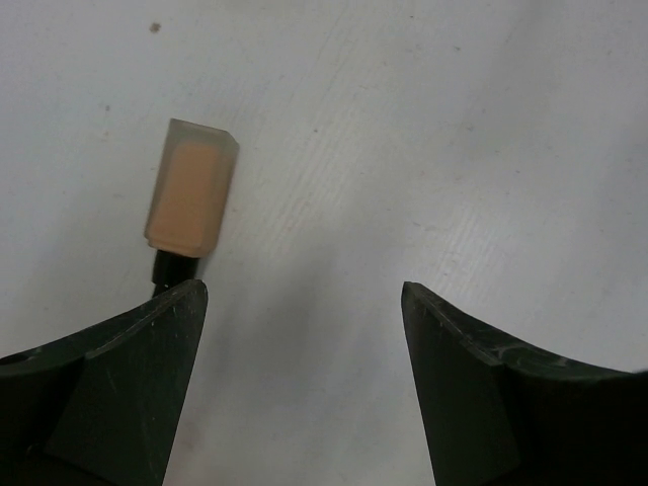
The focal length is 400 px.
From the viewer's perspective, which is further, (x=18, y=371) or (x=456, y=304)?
(x=456, y=304)

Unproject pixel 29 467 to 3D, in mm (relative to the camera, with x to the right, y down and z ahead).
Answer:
(-48, 37, 66)

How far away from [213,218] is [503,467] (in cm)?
18.2

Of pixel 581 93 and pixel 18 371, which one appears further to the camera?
pixel 581 93

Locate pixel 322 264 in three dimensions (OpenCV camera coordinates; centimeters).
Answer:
(0.4, 1.1, 23.9)

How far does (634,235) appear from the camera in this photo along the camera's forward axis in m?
0.237

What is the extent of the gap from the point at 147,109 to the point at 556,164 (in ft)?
0.813

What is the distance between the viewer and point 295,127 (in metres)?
0.237

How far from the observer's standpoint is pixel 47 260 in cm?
23.9

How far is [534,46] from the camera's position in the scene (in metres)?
0.235

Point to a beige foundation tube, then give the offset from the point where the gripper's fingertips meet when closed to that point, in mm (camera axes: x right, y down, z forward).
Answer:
[191,198], offset (-60, -42, 59)

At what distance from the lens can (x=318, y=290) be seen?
0.239 metres

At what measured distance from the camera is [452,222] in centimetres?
23.8

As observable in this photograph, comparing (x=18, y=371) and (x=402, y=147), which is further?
(x=402, y=147)

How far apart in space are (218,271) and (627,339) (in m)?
0.251

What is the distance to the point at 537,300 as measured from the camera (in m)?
0.238

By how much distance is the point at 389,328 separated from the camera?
0.239m

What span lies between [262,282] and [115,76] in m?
0.152
